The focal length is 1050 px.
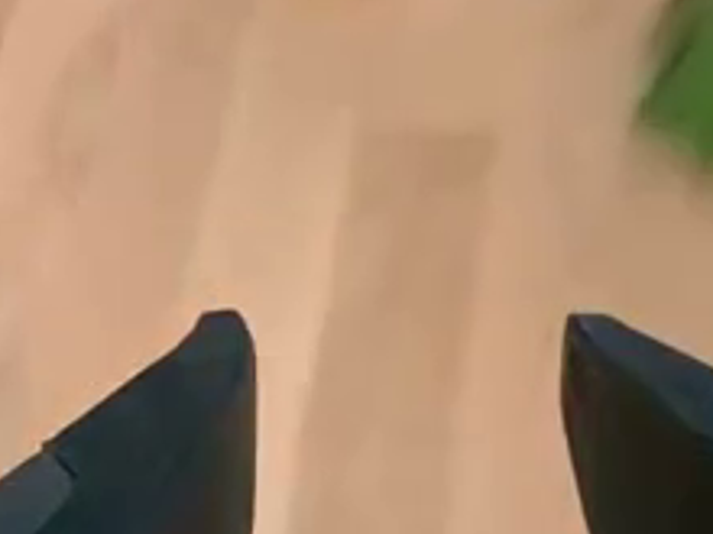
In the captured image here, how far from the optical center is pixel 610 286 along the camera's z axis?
343mm

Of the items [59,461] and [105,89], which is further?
[105,89]

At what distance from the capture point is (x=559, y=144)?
362 millimetres

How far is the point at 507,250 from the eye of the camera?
0.35 meters

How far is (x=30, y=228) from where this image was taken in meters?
0.37

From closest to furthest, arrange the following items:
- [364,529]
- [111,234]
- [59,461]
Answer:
[59,461], [364,529], [111,234]

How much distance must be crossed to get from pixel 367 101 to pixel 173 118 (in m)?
0.07

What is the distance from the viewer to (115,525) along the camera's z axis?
66 millimetres

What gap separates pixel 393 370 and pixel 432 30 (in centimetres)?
12.8

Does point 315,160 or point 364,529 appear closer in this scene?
point 364,529

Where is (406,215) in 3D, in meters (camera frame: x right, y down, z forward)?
(0.017, -0.018, 0.358)

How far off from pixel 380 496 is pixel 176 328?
8.7 cm

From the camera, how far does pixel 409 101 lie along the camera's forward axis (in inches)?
14.68

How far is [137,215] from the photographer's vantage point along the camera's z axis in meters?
0.37

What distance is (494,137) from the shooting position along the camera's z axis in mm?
365

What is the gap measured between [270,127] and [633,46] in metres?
0.13

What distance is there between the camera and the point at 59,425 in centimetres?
34.2

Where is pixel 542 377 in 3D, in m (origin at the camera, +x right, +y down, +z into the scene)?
(0.058, 0.034, 0.335)

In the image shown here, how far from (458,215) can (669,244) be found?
69 millimetres

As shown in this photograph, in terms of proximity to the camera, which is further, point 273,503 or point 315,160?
point 315,160

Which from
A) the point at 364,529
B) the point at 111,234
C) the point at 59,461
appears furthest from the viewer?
the point at 111,234

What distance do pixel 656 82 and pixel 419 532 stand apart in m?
0.17

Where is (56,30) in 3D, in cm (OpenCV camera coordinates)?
(-11.6, -9.1, 39.6)
